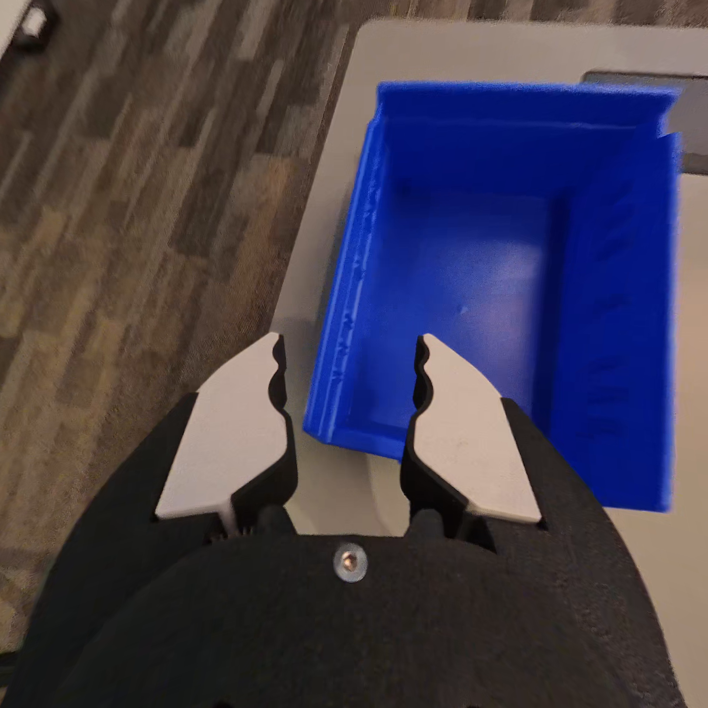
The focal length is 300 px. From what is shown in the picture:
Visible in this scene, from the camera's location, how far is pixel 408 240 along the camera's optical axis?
1.054 feet

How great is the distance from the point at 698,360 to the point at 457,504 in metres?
0.35

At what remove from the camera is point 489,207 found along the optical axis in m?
0.32

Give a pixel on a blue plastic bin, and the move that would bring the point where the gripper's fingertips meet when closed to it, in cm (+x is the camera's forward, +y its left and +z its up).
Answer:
(478, 287), offset (15.8, -12.8, 5.9)

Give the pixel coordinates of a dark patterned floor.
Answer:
(134, 210)

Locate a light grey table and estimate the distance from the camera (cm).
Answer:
[402, 54], 36.8 cm

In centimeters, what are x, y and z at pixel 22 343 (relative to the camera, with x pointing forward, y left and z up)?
(124.1, 138.6, 4.4)

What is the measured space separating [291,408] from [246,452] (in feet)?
0.78

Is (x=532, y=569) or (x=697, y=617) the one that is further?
(x=697, y=617)

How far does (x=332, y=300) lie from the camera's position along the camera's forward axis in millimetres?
213

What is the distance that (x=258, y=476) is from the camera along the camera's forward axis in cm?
6.7

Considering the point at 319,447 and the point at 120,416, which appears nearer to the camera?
the point at 319,447

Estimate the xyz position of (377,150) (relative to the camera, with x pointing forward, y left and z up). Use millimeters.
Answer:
(257, -21, 176)

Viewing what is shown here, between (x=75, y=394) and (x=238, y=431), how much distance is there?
4.998 ft

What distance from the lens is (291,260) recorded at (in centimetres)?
33.5

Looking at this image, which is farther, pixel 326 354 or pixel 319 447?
pixel 319 447

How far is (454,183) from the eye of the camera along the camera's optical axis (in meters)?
0.31

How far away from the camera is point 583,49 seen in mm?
336

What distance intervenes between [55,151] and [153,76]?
59.1cm

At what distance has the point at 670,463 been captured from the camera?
169 mm
